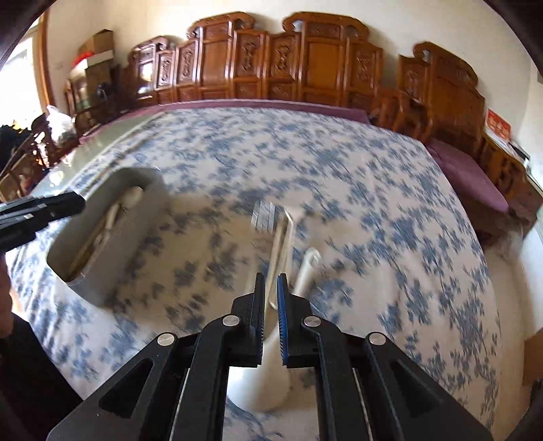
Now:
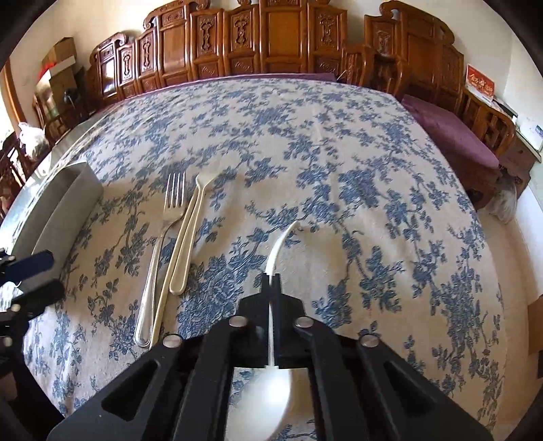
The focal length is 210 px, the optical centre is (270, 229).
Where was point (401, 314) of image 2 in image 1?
[431, 326]
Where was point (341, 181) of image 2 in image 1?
[392, 227]
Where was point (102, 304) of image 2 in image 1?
[187, 313]
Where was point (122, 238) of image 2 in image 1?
[207, 253]
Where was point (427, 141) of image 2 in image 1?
[451, 193]
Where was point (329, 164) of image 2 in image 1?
[382, 211]
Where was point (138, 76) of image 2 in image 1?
[176, 84]
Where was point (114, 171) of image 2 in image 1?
[179, 182]
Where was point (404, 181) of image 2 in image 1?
[434, 229]
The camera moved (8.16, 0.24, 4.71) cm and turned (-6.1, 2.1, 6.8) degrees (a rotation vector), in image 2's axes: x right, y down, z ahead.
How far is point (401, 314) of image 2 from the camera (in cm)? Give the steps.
Match in image 1: (431, 326)
Lens distortion: too large to triangulate
Depth by eye ≈ 13.1 cm
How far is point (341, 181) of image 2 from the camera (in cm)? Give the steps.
Match in image 1: (392, 227)
Lens distortion: too large to triangulate
Depth by eye ≈ 21.8 cm
